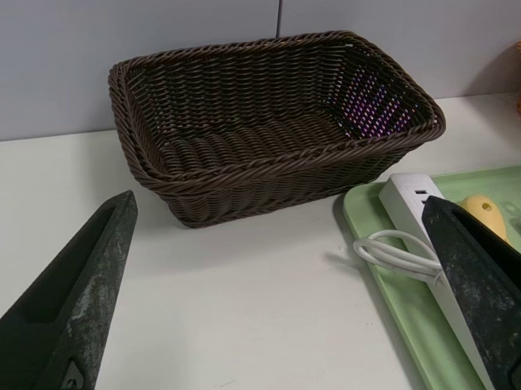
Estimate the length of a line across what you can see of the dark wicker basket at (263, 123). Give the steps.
Actual size ≈ 18.9 cm
Edges: (262, 40), (298, 203)
Size in pixels = √((298 - 262)² + (203 - 40)²) = 167 px
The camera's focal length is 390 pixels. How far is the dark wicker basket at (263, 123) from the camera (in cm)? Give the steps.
Depth = focal length · actual size / size in pixels = 390 · 18.9 / 167 = 44.1 cm
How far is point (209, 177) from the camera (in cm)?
29.8
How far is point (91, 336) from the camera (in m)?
0.084
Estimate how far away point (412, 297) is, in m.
0.342
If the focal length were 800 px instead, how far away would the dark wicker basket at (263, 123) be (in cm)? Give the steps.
Depth = focal length · actual size / size in pixels = 800 · 18.9 / 167 = 90.5 cm
